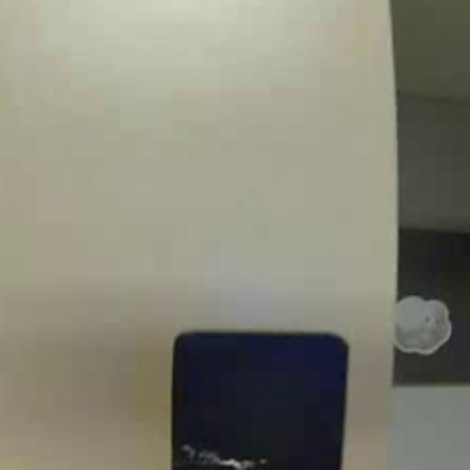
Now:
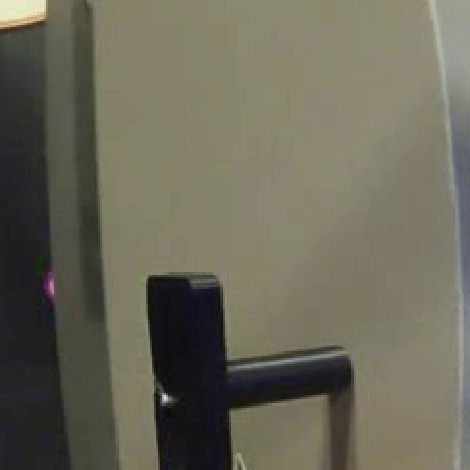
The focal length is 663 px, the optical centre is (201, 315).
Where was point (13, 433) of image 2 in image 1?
out of view
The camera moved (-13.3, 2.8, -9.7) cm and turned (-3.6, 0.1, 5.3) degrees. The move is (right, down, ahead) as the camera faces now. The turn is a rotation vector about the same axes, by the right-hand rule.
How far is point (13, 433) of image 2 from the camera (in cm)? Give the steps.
In image 1: out of view, so can't triangulate
Depth by eye ≈ 76.4 cm
